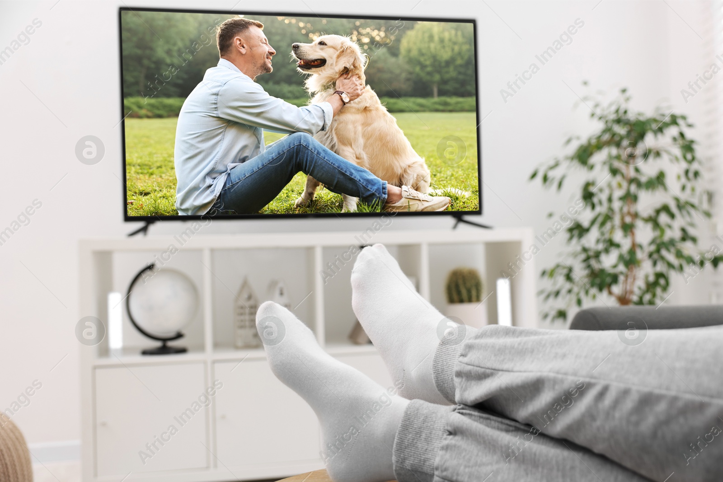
In real life, the white decorative object at (246, 316) is about 0.24 m long.
The physical width of the white decorative object at (246, 316) comes out to 0.07 m.
The estimated width of the globe stand at (152, 337) is 0.13 m.
